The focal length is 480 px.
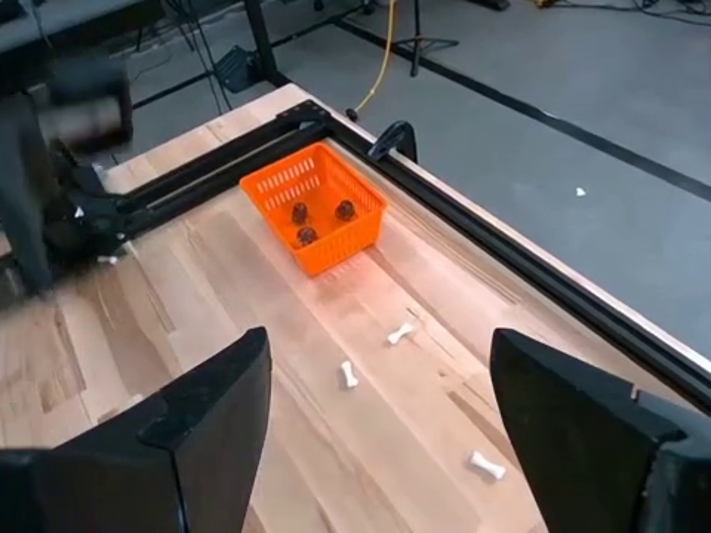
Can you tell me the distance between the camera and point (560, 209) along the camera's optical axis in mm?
1707

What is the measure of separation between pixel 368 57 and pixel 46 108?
264.4 cm

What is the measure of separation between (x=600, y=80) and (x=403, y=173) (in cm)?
206.7

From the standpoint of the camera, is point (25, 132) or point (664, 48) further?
point (664, 48)

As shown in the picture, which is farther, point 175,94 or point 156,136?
point 175,94

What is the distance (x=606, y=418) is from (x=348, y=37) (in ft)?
10.183

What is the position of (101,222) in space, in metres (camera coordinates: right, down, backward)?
(-0.311, -0.053, -0.577)

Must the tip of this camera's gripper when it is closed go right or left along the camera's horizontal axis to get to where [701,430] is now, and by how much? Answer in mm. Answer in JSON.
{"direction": "right", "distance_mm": 37}

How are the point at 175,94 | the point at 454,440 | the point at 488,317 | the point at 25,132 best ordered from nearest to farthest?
the point at 25,132, the point at 454,440, the point at 488,317, the point at 175,94

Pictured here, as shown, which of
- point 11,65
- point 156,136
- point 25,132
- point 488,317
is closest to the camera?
point 25,132

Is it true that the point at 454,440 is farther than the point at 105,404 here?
No

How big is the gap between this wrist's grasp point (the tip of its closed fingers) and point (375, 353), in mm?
342

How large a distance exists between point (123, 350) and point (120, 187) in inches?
11.50

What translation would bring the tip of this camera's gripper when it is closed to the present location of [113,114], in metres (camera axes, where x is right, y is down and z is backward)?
(-0.135, -0.098, -0.138)

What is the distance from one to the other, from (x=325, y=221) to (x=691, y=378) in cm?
38.2

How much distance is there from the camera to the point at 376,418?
0.403 m

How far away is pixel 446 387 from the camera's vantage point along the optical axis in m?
0.413

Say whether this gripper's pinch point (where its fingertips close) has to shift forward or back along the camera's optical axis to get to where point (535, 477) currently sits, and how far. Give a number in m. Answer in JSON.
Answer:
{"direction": "back", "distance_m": 0.022}

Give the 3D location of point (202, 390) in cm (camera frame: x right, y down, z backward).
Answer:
(-2.3, 1.9, -7.2)

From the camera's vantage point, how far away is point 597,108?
6.775 feet

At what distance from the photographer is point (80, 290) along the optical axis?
0.552 m

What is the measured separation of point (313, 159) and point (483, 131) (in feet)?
5.439

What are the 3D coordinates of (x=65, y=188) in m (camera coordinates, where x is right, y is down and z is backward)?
(-0.354, -0.095, -0.573)

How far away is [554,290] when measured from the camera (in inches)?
17.74

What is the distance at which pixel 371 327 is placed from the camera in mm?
465

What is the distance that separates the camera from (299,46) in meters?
2.861

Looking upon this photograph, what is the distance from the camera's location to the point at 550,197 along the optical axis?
175.3 centimetres
